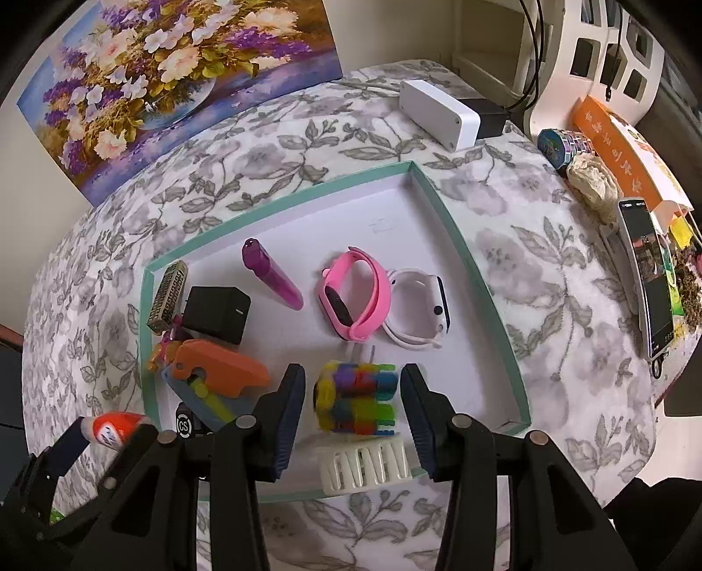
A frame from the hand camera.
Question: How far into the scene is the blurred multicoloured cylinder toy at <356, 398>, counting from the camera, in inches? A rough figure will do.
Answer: The depth of the blurred multicoloured cylinder toy at <356, 398> is 5 in.

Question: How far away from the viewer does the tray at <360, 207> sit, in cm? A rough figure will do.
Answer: In camera coordinates, the tray at <360, 207> has a depth of 23 cm.

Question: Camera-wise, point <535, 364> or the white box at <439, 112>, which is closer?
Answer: Out of point <535, 364> and the white box at <439, 112>, closest to the camera is point <535, 364>.

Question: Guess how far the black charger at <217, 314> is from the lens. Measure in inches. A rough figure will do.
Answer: Measured from the camera, the black charger at <217, 314> is 7 in away.

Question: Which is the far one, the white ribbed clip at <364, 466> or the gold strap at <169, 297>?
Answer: Of the two, the white ribbed clip at <364, 466> and the gold strap at <169, 297>, the farther is the gold strap.

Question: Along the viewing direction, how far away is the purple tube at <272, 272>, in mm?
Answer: The camera sees the purple tube at <272, 272> at a depth of 153 mm.

